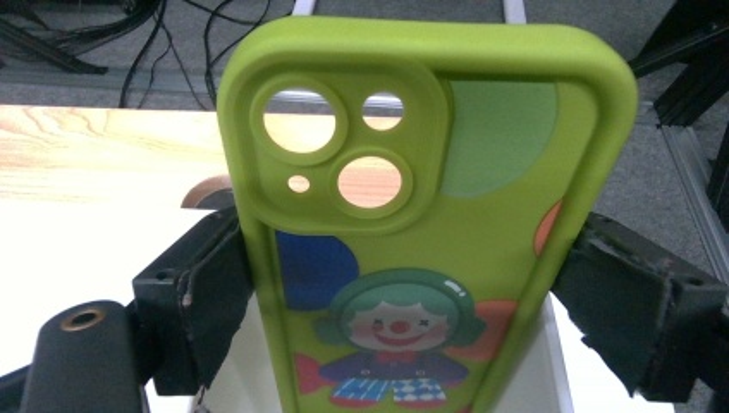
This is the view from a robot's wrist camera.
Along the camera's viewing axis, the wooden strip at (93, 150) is 28 cm out.
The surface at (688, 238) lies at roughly 93 cm from the camera.
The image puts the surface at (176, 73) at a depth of 120 cm.
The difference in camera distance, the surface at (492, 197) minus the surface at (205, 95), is -108 cm.
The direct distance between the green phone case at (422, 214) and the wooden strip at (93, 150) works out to 30 cm.
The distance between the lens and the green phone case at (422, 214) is 8 cm.
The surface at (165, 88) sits 117 cm from the camera.
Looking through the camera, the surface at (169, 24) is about 130 cm away.
